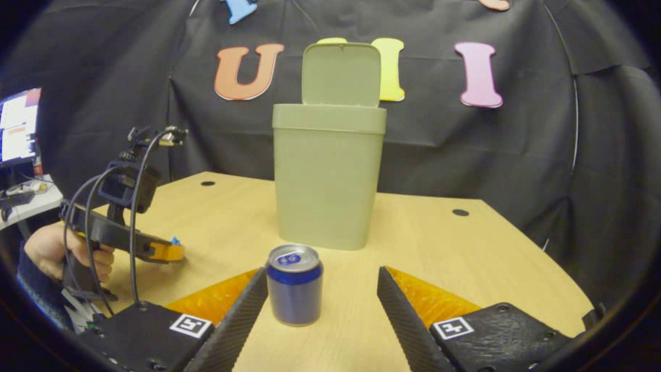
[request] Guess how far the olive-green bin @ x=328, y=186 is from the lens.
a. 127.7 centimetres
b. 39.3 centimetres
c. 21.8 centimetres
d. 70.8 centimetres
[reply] b
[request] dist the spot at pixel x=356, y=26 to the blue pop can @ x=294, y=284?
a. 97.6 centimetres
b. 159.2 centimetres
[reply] a
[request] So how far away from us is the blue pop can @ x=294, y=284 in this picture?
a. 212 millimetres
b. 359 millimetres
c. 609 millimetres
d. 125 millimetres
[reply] a
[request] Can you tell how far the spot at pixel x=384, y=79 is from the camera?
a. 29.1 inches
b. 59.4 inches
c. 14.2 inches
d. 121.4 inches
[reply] a
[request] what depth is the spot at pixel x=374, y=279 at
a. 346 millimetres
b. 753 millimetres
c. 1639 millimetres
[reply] a
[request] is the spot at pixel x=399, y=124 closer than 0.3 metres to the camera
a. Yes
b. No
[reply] b
